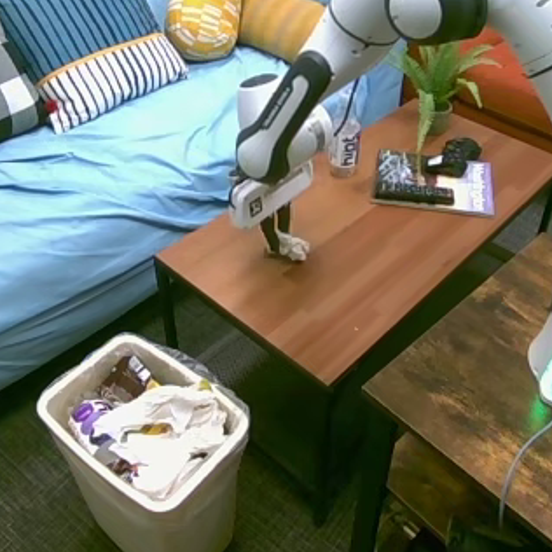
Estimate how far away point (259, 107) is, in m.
1.159
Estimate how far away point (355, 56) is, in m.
0.960
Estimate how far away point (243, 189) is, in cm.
121.5
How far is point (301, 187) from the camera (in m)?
1.323
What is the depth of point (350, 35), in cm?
94.4
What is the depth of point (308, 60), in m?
0.969
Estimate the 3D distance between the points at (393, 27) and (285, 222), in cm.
52.7
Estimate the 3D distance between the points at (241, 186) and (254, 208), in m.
0.049
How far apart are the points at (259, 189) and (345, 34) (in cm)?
37.9
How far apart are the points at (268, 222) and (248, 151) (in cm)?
24.2
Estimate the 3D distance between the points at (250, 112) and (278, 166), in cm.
14.3
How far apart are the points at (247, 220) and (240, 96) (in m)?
0.220
